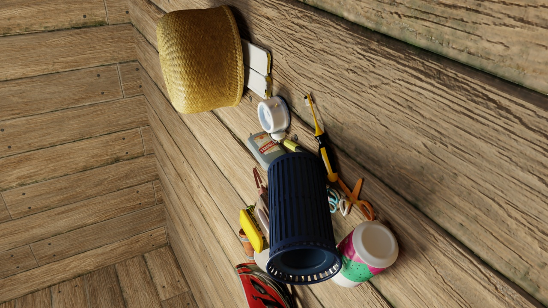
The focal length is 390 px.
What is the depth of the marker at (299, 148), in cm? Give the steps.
Edges: (286, 138), (313, 155)
Actual size across the line of sight ≈ 7.6 cm
Apparent size = √((313 - 286)² + (155 - 138)²) = 32 px
Depth = focal length × actual size / apparent size = 390 × 7.6 / 32 = 92.6 cm
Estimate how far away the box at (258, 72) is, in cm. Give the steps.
Edges: (241, 39), (268, 98)
Actual size across the line of sight ≈ 17.6 cm
Apparent size = √((268 - 241)² + (98 - 39)²) = 65 px
Depth = focal length × actual size / apparent size = 390 × 17.6 / 65 = 105.6 cm
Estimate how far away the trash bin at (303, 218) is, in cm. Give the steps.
Edges: (303, 152), (303, 284)
Actual size across the line of sight ≈ 27.0 cm
Apparent size = 284 - 152 = 132 px
Depth = focal length × actual size / apparent size = 390 × 27.0 / 132 = 79.8 cm
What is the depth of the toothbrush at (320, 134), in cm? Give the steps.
Edges: (305, 95), (335, 181)
Actual size across the line of sight ≈ 19.3 cm
Apparent size = √((335 - 305)² + (181 - 95)²) = 91 px
Depth = focal length × actual size / apparent size = 390 × 19.3 / 91 = 82.7 cm
